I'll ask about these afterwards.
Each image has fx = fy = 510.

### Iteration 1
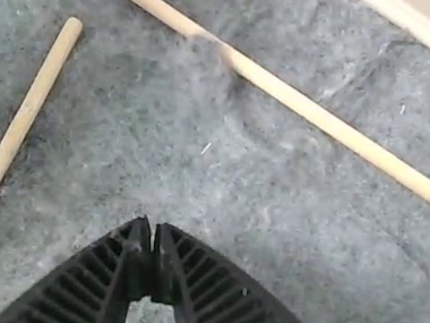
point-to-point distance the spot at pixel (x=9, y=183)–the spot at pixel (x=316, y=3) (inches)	4.6
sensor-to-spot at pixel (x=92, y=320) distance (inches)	3.8
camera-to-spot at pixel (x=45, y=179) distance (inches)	6.2
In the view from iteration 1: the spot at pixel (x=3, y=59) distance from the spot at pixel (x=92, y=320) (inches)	4.3
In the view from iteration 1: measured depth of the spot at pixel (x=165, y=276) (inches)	4.6

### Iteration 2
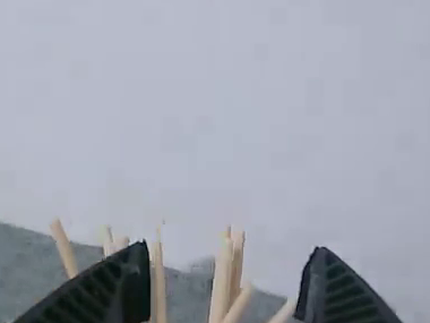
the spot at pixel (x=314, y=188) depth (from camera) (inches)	17.8
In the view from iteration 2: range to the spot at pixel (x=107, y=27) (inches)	17.7
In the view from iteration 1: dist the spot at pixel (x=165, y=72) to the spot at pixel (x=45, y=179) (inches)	2.0
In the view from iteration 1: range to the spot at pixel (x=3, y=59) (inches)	6.6
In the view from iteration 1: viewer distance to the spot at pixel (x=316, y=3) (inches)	6.9
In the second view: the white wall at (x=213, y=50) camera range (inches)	16.8
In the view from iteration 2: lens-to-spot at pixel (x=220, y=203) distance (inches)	19.4
